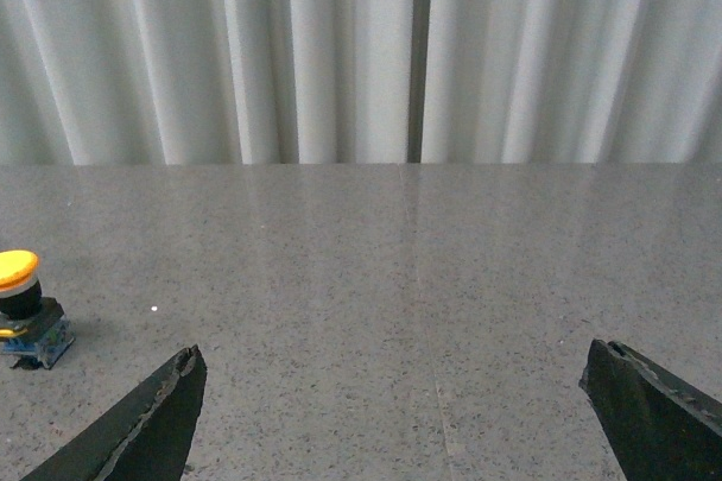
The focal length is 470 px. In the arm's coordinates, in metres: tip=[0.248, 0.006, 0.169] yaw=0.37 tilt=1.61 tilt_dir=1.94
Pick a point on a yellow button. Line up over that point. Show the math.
Yellow button: pixel (7, 270)
Going straight down, the gripper lands: below the image
Offset right in the image ≈ -0.218 m
Offset up in the image ≈ 0.174 m
Image right, in the arm's axes = (cos(yaw), sin(yaw)) = (cos(0.37), sin(0.37)) = (0.932, 0.362)
Image up, in the arm's axes = (-sin(yaw), cos(yaw)) = (-0.362, 0.932)
Move = offset right × image right + offset up × image up = -0.218 × (0.932, 0.362) + 0.174 × (-0.362, 0.932) = (-0.266, 0.083) m
New position = tip + move = (0.248, 0.006) + (-0.266, 0.083) = (-0.018, 0.089) m
Distance to move = √((-0.266)² + 0.083²) = 0.279 m
Lined up before the move (within 0.02 m)? 0.279 ≥ 0.02, so no
